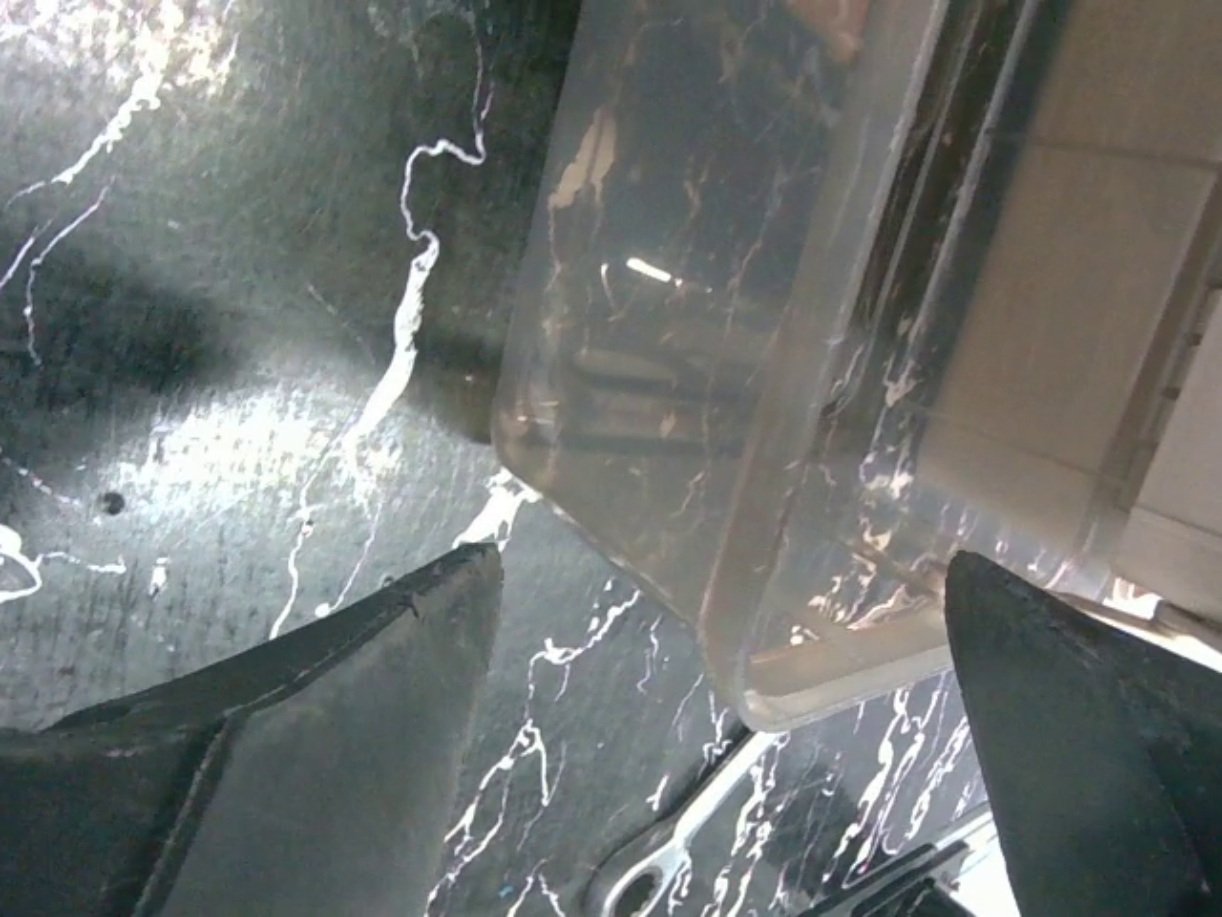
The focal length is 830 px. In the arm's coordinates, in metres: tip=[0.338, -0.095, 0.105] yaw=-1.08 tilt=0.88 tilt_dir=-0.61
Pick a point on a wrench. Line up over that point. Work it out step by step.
Wrench: pixel (636, 874)
Spot straight below the gripper: (644, 522)
Gap right in the picture ≈ 0.035 m
Gap up in the picture ≈ -0.209 m
Picture right, in the arm's axes = (cos(yaw), sin(yaw)) = (cos(-1.08), sin(-1.08)) = (0.471, -0.882)
Picture up, in the arm's axes = (-sin(yaw), cos(yaw)) = (0.882, 0.471)
Move = gap right · picture right + gap up · picture up = 0.035 · (0.471, -0.882) + (-0.209) · (0.882, 0.471) = (-0.168, -0.129) m
Target = tip + move = (0.338, -0.095) + (-0.168, -0.129) = (0.170, -0.224) m
Length of the move = √((-0.168)² + (-0.129)²) = 0.212 m
Lined up before the move (within 0.02 m)? 0.212 ≥ 0.02, so no
